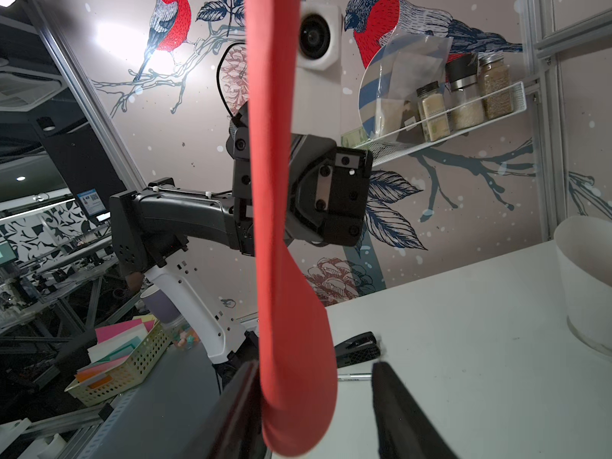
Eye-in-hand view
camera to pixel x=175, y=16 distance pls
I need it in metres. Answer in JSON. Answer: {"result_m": 0.614}
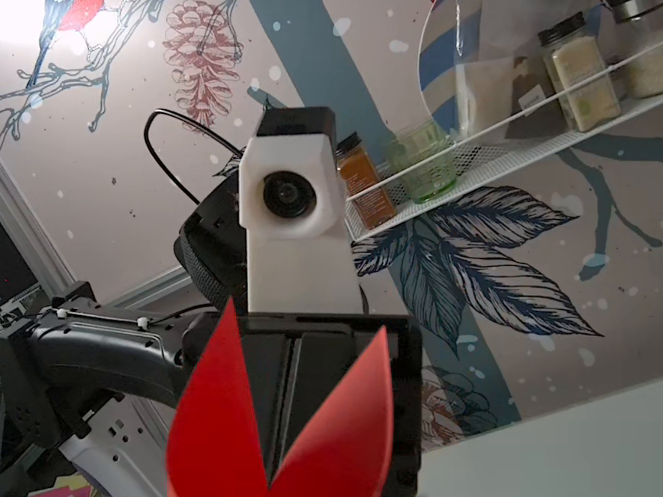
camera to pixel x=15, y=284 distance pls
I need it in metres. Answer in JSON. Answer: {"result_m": 0.887}
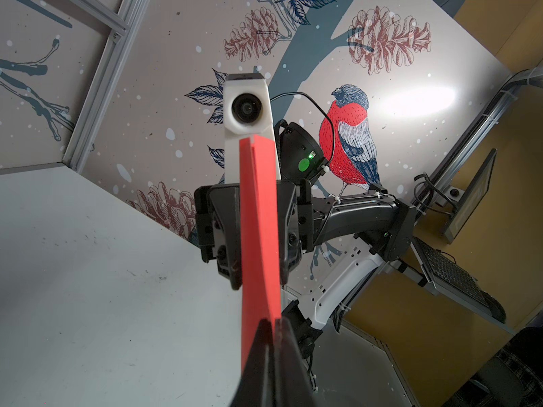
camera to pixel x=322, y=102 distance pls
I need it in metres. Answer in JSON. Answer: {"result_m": 0.695}
